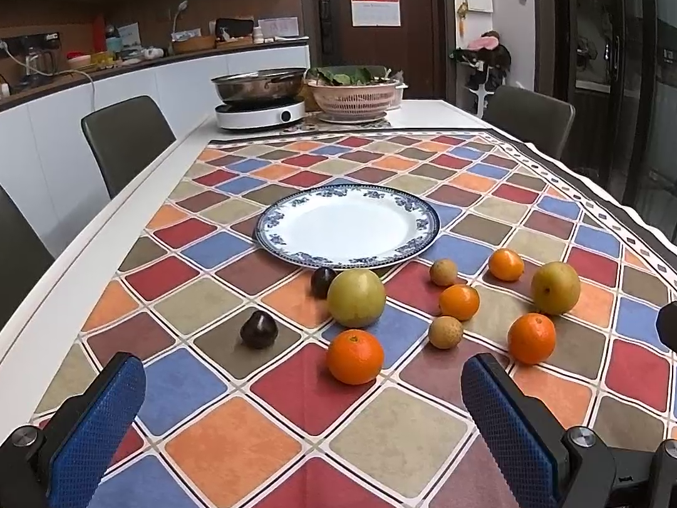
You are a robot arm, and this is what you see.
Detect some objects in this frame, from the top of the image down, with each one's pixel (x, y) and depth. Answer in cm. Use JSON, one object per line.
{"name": "metal pan", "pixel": [259, 89], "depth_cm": 91.3}
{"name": "pink plastic basket", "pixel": [376, 100], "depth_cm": 92.1}
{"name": "dark gray chair", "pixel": [545, 121], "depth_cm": 78.1}
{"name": "dark gray chair", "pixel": [124, 138], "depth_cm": 95.9}
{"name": "blue white oval plate", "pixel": [336, 226], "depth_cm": 46.7}
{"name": "dark purple fruit", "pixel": [322, 279], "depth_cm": 34.7}
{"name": "dark purple fruit", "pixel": [260, 331], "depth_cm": 29.3}

